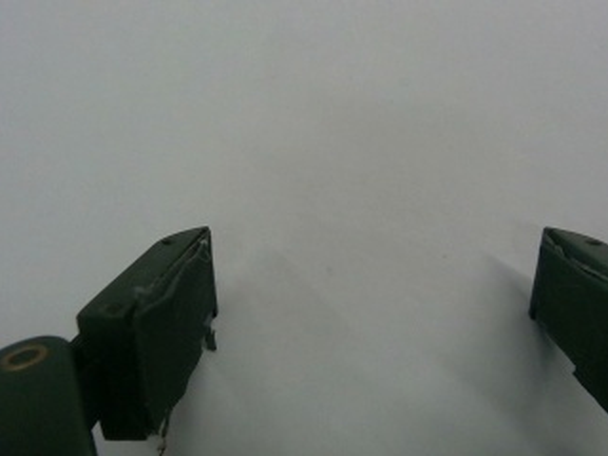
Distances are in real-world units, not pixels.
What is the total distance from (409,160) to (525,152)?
1.44 inches

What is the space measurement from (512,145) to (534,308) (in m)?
0.05

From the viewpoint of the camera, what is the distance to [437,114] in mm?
132

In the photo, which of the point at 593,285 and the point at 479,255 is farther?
the point at 479,255

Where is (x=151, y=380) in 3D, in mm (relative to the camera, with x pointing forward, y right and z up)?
(65, -23, -23)

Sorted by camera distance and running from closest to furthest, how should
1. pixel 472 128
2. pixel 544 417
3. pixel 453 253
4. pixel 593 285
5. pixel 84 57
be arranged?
pixel 593 285
pixel 544 417
pixel 453 253
pixel 472 128
pixel 84 57

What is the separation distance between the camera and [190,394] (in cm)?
9.7

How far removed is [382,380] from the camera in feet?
0.31

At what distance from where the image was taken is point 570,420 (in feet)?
0.29

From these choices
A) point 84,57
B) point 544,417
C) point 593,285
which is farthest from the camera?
point 84,57

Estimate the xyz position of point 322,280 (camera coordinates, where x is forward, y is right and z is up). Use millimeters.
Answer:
(107, 5, -13)

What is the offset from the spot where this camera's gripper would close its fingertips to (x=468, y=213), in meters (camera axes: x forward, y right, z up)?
(0.003, 0.028, 0.010)

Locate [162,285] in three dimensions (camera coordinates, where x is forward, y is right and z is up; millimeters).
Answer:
(70, -23, -10)

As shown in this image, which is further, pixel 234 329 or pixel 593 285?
pixel 234 329

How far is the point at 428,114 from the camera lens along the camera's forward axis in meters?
0.13

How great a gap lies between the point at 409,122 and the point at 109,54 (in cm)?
11.2

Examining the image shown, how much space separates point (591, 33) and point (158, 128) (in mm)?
162

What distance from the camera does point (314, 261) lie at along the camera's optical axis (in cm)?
11.0

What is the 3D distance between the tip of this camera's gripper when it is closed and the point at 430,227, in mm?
18

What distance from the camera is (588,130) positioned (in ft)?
0.41

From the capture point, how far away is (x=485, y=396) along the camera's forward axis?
9.1cm

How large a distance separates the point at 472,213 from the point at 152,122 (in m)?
0.10

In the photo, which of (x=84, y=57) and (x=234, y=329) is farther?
(x=84, y=57)

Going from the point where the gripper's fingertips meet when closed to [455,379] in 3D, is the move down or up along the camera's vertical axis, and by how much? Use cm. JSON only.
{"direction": "down", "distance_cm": 2.9}

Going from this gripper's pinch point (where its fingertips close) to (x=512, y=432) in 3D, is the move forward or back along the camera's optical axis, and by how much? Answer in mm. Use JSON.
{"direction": "back", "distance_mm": 24}

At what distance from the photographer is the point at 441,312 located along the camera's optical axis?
101mm
